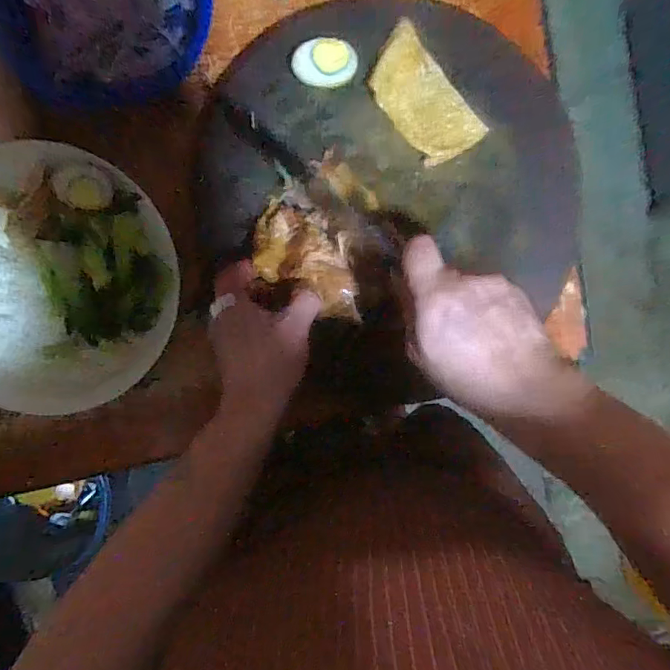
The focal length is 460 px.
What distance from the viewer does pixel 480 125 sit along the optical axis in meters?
0.429

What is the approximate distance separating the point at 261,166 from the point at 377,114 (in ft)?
0.381

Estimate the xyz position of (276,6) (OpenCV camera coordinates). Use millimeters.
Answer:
(-56, -314, 444)

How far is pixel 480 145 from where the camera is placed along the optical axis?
43.1cm

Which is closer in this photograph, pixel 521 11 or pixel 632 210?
pixel 521 11

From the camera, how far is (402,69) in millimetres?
414

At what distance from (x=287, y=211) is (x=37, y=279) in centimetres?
23.9

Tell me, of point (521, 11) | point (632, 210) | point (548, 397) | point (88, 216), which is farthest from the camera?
point (632, 210)

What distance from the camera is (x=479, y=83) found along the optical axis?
431 millimetres

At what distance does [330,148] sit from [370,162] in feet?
0.127

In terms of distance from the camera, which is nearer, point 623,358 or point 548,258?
point 548,258

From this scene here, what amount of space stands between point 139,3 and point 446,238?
35.0 cm

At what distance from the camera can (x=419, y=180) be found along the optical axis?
1.415 feet

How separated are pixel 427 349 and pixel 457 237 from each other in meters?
0.183

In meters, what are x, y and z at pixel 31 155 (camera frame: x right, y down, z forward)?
(-0.274, -0.162, 0.420)

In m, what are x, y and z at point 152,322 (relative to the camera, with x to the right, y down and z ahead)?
(-0.176, -0.012, 0.448)

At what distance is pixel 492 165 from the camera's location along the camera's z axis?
0.434 metres

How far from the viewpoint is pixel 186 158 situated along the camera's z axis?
438 mm

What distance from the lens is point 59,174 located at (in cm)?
41.5

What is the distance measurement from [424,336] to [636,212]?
139.7 cm

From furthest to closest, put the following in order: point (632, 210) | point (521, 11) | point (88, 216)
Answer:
1. point (632, 210)
2. point (521, 11)
3. point (88, 216)

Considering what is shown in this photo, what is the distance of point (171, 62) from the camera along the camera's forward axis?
17.22 inches

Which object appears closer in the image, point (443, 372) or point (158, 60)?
point (443, 372)
